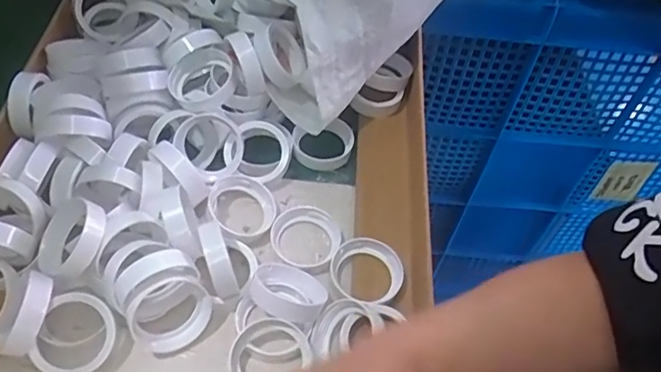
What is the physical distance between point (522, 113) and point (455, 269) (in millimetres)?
409

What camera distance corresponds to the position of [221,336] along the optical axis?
405 millimetres

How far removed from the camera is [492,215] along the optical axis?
0.945 m

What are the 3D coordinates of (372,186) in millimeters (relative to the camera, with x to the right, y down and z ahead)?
(35, 0, 486)

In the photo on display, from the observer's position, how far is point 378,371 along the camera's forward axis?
22.8 cm

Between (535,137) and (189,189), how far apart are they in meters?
0.536

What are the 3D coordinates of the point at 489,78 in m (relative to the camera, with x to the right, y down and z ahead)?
(0.197, -0.132, 0.713)

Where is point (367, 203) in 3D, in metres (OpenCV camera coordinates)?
(0.031, 0.015, 0.485)

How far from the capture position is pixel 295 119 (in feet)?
1.565

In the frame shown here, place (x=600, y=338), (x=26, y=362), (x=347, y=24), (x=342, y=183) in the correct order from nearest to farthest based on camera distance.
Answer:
(x=600, y=338) → (x=26, y=362) → (x=347, y=24) → (x=342, y=183)

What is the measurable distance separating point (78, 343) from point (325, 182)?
0.736 feet

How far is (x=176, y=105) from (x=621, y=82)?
21.14 inches

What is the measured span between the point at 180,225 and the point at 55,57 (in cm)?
21.0

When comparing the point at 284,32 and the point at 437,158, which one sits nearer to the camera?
the point at 284,32

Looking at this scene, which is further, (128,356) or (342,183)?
(342,183)

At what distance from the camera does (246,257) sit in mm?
432

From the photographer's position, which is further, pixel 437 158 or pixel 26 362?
pixel 437 158

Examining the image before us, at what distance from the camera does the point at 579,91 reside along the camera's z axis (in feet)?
2.356

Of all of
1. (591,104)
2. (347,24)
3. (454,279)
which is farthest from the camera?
(454,279)

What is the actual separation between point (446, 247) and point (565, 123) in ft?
1.163

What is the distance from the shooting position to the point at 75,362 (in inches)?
14.67

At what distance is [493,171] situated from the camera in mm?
855

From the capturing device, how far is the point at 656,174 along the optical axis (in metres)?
0.831
